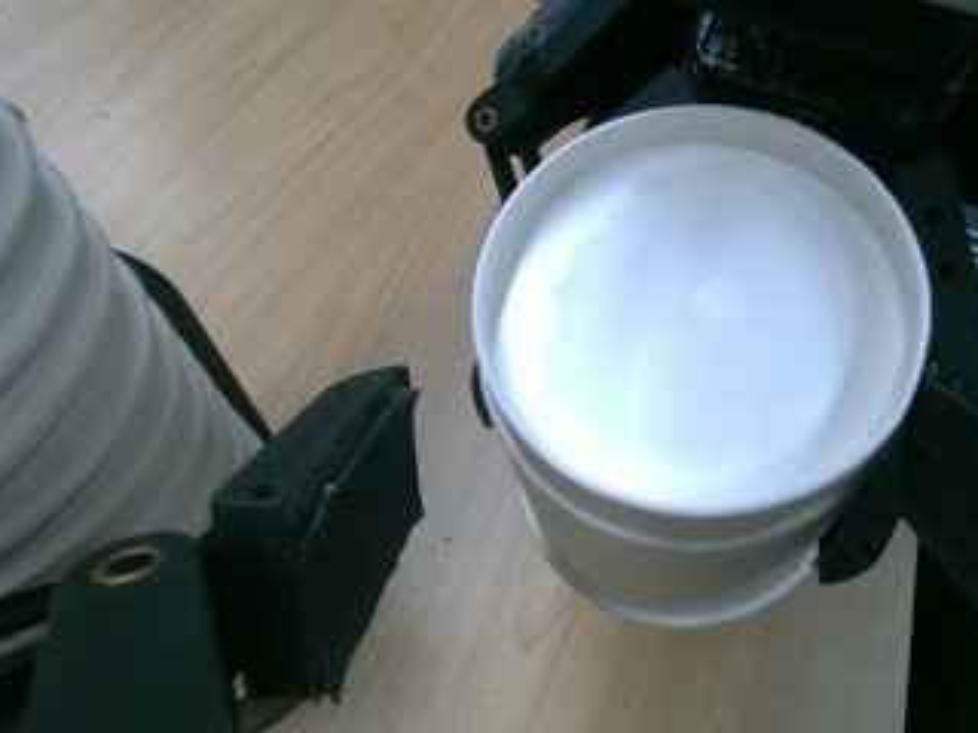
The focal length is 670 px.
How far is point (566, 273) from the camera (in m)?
0.087
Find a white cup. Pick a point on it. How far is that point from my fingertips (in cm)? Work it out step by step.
Where the fingertips would meet: pixel (643, 410), depth ~ 11.4 cm
White cup: pixel (701, 282), depth ~ 8.6 cm
Forward = object depth - fingertip depth = 8.6 - 11.4 = -2.8 cm
Right of the fingertips ~ 0.5 cm
Down from the fingertips ~ -1.8 cm
Distance = sqrt(forward**2 + right**2 + down**2) = sqrt((-2.8)**2 + 0.5**2 + (-1.8)**2) = 3.4 cm
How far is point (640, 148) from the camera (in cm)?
9.1
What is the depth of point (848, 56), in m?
0.109
